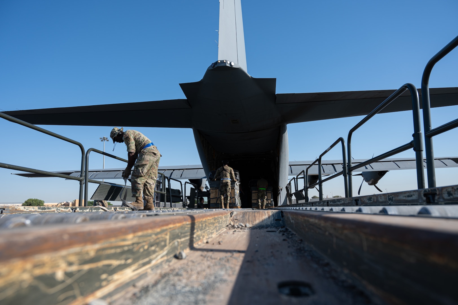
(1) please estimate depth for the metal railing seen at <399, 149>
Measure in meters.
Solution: About 3.16 m.
